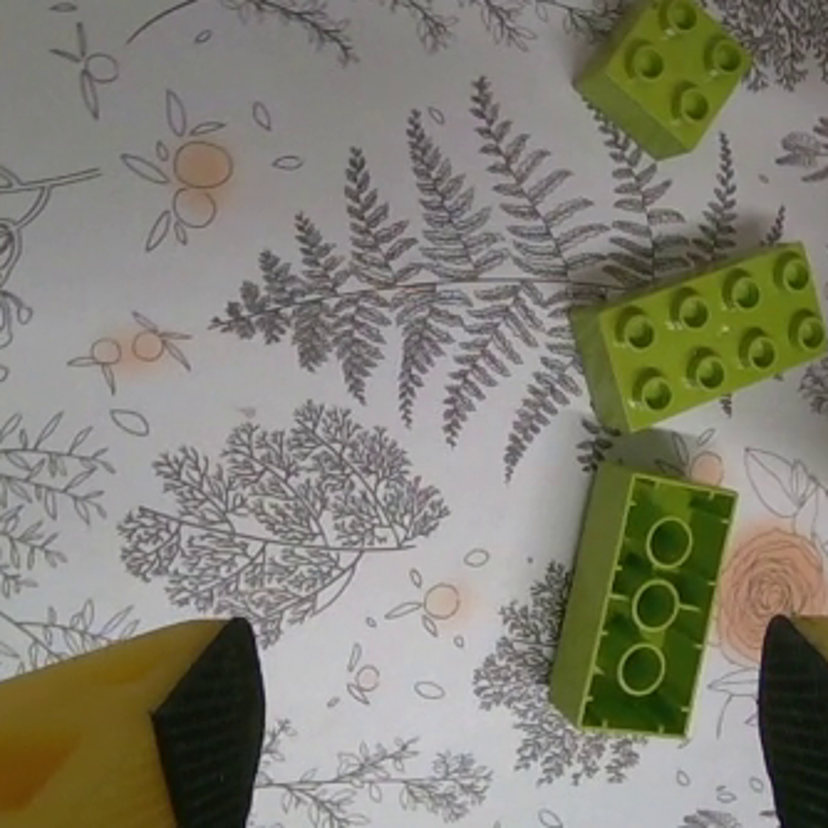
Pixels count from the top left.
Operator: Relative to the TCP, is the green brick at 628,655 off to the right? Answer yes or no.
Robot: yes
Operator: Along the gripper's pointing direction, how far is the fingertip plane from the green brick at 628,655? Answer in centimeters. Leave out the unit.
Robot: 11.3
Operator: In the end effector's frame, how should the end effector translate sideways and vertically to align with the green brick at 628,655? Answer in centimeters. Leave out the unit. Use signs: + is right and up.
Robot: (3.3, -11.5)
